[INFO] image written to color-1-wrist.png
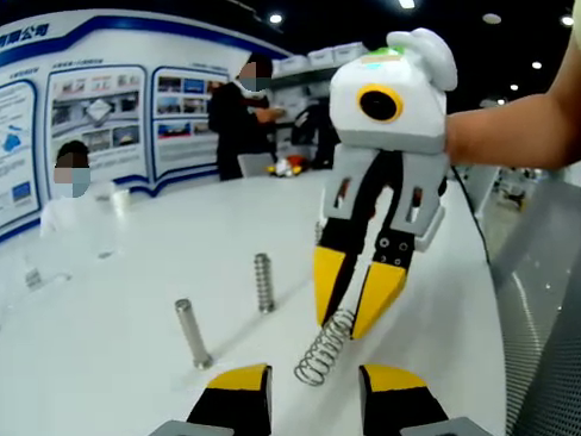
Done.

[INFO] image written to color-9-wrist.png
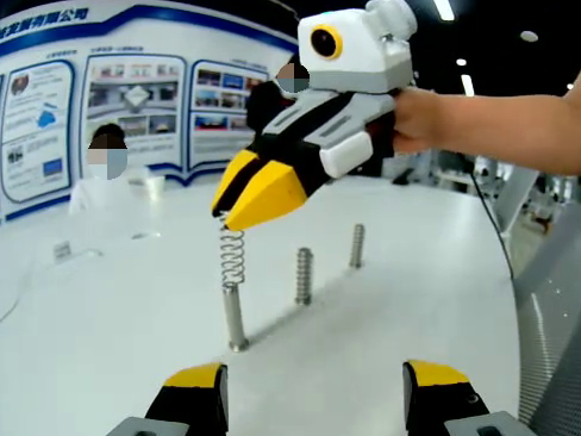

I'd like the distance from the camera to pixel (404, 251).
Pixel (404, 251) sits about 382mm away.
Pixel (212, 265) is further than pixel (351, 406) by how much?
By about 206mm.
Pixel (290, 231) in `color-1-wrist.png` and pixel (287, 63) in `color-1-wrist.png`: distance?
Around 2681mm, point to point.
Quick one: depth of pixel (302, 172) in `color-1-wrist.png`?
Roughly 1515mm.
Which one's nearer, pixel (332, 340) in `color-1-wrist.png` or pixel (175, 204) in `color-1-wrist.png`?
Pixel (332, 340) in `color-1-wrist.png` is closer.
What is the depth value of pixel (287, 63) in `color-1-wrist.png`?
Around 2474mm.
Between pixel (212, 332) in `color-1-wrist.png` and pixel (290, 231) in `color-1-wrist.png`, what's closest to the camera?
Pixel (212, 332) in `color-1-wrist.png` is nearer the lens.
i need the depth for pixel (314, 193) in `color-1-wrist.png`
I'd estimate 839mm.
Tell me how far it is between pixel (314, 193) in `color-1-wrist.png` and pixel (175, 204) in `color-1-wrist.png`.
The distance is about 480mm.
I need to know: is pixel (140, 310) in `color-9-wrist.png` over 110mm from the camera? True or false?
True
